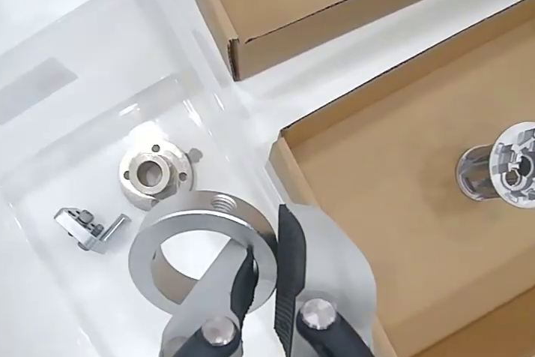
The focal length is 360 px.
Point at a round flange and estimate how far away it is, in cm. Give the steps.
Position in the image: (155, 166)
Endpoints: (119, 179), (181, 150)
Size in the image = sqrt((181 - 119)^2 + (179 - 150)^2) = 68 px
Physical size: about 5.3 cm
Distance = focal length * physical size / size in the image = 360 * 5.3 / 68 = 28.1 cm
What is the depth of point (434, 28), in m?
0.30
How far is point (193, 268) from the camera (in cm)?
29.5
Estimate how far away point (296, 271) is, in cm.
10.0
